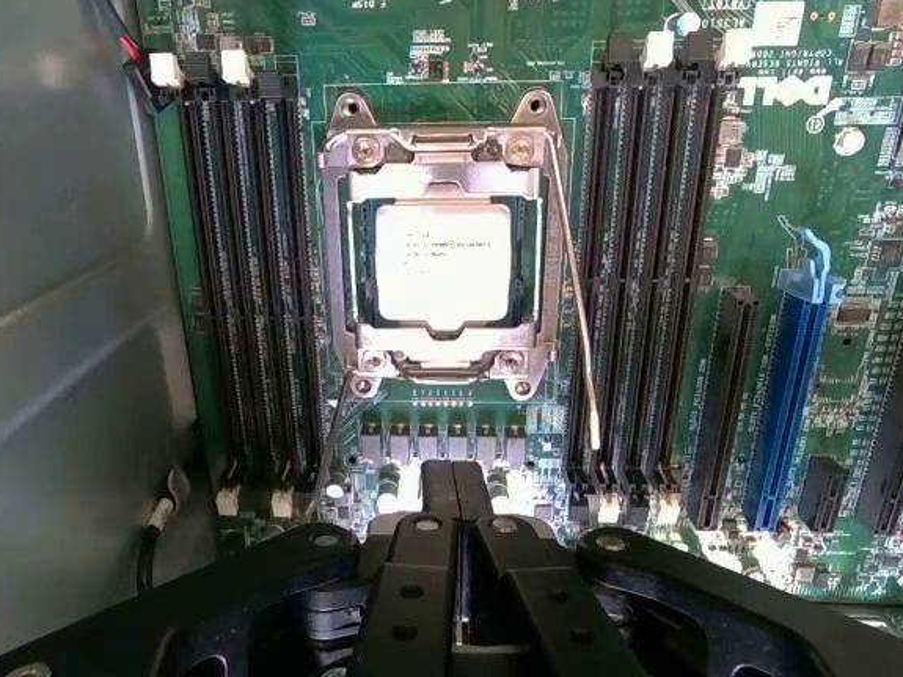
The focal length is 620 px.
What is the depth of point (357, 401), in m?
0.23
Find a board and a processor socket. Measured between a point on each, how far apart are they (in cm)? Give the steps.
Board: pixel (438, 18), depth ~ 18.0 cm
Processor socket: pixel (442, 217), depth ~ 19.3 cm
Offset across the image ~ 5.7 cm
Depth offset = 19.3 - 18.0 = 1.3 cm
Distance = sqrt(offset across the image**2 + depth offset**2) = sqrt(5.7**2 + 1.3**2) = 5.8 cm
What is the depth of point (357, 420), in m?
0.23
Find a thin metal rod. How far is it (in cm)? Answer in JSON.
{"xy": [559, 190], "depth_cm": 18.3}
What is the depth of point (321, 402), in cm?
22.7
